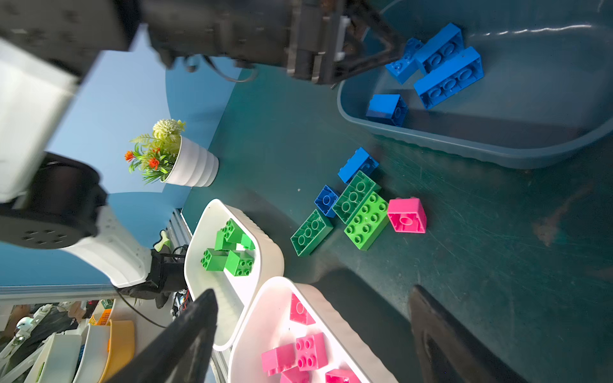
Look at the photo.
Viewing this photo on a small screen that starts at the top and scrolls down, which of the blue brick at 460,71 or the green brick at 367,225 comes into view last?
The green brick
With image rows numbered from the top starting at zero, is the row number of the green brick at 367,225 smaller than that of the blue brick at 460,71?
No
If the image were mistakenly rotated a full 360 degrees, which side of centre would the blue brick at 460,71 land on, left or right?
Right
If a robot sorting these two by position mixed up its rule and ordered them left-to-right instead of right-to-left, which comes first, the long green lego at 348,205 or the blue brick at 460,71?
The long green lego
